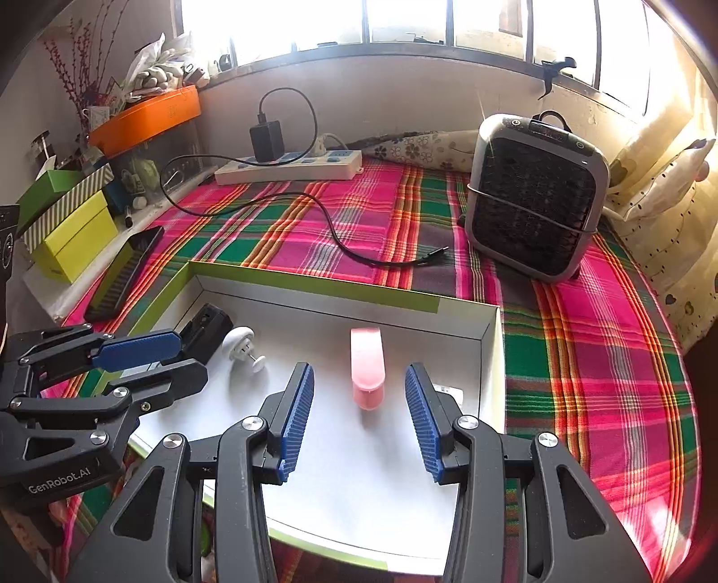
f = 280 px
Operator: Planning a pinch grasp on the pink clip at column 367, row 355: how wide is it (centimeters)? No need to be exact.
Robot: about 2 centimeters
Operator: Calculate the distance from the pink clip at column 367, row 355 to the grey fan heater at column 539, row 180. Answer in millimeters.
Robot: about 179 millimeters
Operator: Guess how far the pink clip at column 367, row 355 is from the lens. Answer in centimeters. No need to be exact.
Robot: about 15 centimeters
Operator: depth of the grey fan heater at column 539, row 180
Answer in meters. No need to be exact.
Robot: about 0.16 meters
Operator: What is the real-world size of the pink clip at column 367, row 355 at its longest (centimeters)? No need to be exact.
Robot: about 5 centimeters
